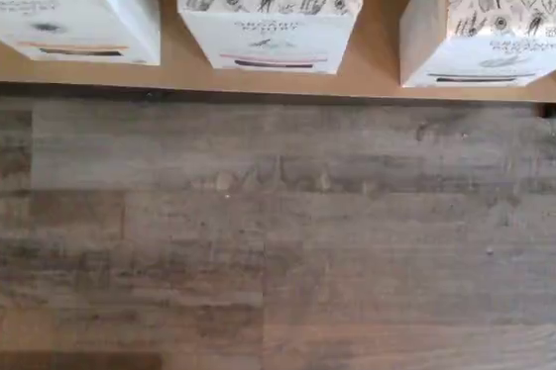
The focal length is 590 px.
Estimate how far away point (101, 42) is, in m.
0.49
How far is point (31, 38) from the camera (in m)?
0.49
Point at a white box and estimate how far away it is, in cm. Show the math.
Pixel: (256, 17)
Endpoints: (183, 18), (356, 18)
Size in the image = 356 - 183 = 173 px
Real size ≈ 11.8 cm
Depth = focal length · real size / size in the image = 590 · 11.8 / 173 = 40.2 cm
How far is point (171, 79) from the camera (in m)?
0.57
